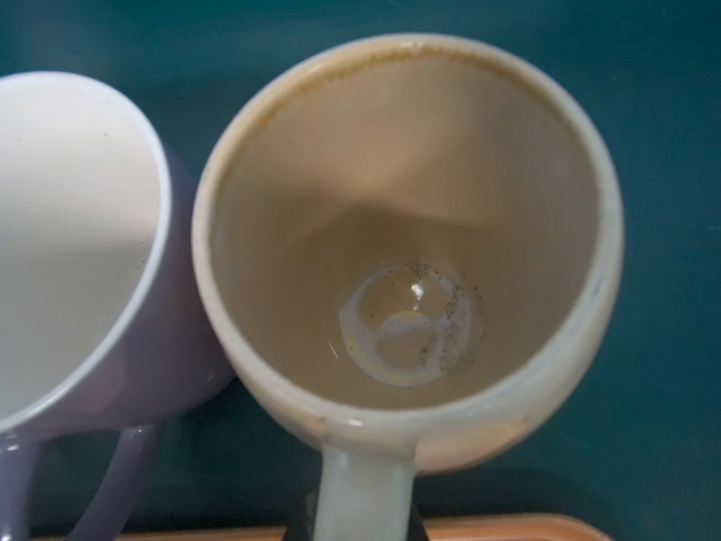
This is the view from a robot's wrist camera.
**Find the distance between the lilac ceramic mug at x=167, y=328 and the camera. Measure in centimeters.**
About 8.7 centimeters.

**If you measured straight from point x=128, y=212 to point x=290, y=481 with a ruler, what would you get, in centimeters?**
About 11.3 centimeters.

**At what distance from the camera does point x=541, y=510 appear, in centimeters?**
About 13.5 centimeters.

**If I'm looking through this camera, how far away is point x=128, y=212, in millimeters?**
About 130 millimeters.

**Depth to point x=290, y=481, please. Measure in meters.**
About 0.141 meters.

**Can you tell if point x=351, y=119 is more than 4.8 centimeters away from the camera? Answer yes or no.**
Yes.

